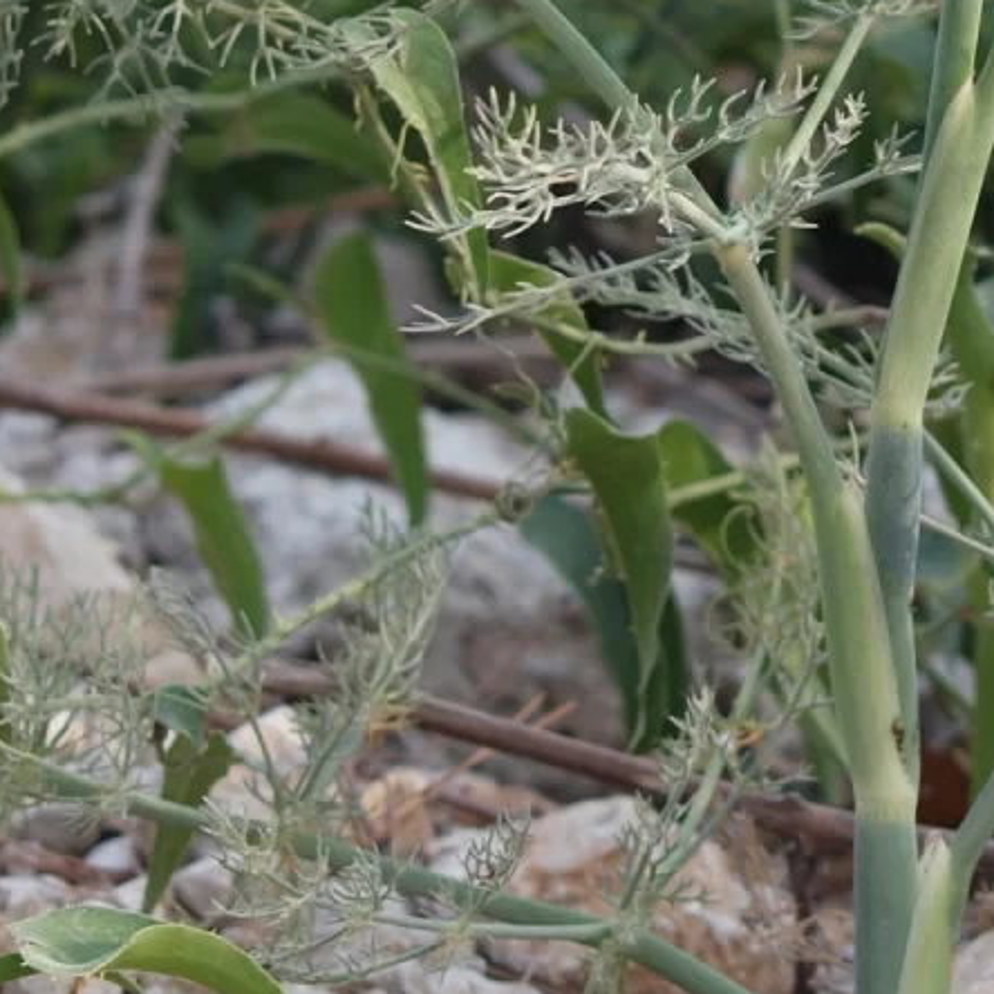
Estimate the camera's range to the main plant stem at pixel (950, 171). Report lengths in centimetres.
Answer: 73.1 centimetres
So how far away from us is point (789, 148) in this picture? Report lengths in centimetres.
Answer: 71.8 centimetres
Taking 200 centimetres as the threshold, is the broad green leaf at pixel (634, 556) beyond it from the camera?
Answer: no
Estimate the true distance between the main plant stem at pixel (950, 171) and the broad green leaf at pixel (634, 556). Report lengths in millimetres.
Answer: 143 millimetres
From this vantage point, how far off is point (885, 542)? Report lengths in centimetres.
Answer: 74.5 centimetres
